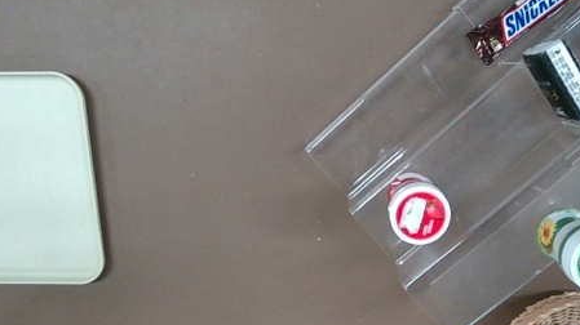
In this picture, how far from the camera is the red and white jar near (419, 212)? About 41.0 cm.
